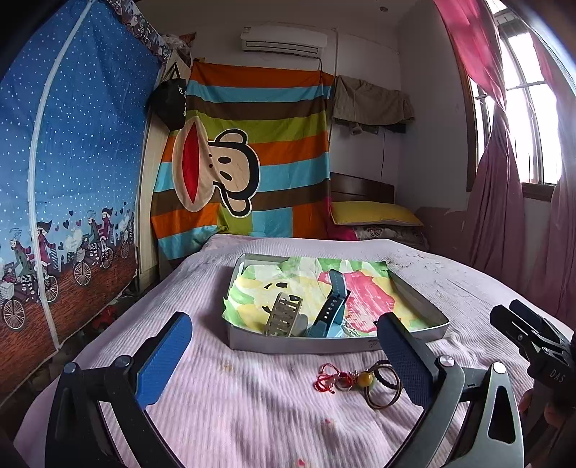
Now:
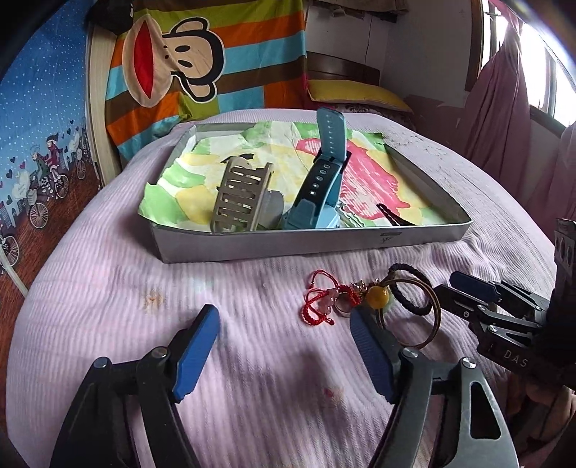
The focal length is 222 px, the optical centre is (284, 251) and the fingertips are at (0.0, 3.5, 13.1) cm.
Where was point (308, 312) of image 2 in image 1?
[319, 384]
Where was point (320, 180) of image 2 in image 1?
[330, 309]
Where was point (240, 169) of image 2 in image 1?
[284, 300]
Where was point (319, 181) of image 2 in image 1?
[329, 310]
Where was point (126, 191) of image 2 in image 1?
[198, 297]
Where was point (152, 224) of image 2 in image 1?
[230, 325]
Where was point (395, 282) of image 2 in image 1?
[377, 370]
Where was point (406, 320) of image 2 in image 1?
[384, 393]
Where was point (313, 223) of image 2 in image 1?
[324, 334]
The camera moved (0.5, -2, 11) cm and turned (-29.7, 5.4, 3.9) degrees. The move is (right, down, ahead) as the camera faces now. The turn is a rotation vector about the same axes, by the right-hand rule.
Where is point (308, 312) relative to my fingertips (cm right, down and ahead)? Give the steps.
Same point in image 1: (319, 384)
Lens distortion: too large to triangulate
Depth by eye ≈ 14.4 cm
Right of the camera = (x - centre x) · depth / focal length = (308 - 284) · 14.4 / 222 = 1.6 cm
Down from the camera = (y - centre y) · depth / focal length = (312 - 251) · 14.4 / 222 = 4.0 cm
Offset = (right, down, depth) - fingertips = (1.6, 4.0, 14.4) - (0.0, 3.5, 13.1) = (1.6, 0.5, 1.3) cm
Would the fingertips close on that exact spot? maybe
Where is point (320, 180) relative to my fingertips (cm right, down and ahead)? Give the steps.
Same point in image 1: (330, 309)
Lens distortion: too large to triangulate
Depth by eye ≈ 15.1 cm
Right of the camera ≈ 2.5 cm
Down from the camera ≈ -5.0 cm
Offset = (right, down, depth) - fingertips = (2.5, -5.0, 15.1) - (0.0, 3.5, 13.1) = (2.5, -8.5, 2.0) cm
Would the fingertips close on that exact spot? no
